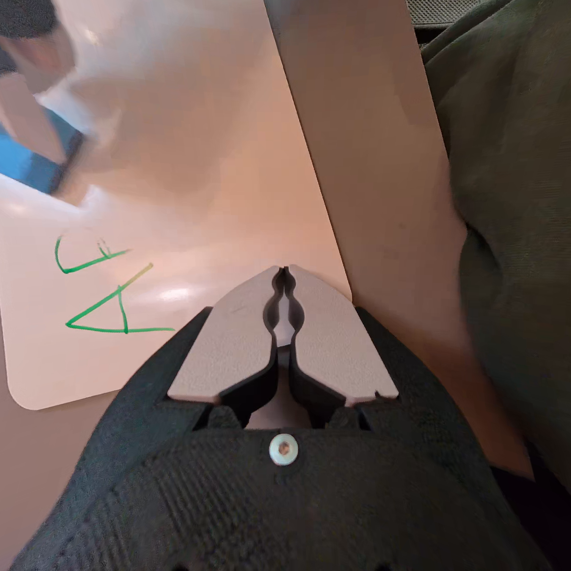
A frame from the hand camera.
Prompt: Of pixel (533, 483) and pixel (256, 98), which one is farther from the camera?
Response: Pixel (256, 98).

Prompt: Please tell me the depth of the whiteboard at (216, 154) as seen from the camera. Answer in inches.
Response: 6.4 inches.

Prompt: Distance of pixel (44, 410) from the lens? Answer in inches.
Response: 6.1 inches.

Prompt: Is pixel (40, 337) in front of pixel (514, 47), as seen from the camera? Write 1 for yes and 0 for no.
Response: 0

Prompt: Where along the depth axis is pixel (111, 51), counting from the camera? Answer in inches.
Response: 7.0 inches.

Prompt: what is distance of pixel (129, 242) to the camera
Answer in inches.
Response: 6.4 inches.

Prompt: In the actual world, pixel (256, 98) is how far from the whiteboard at (216, 154)? Answer in inches.
Response: 1.9 inches.

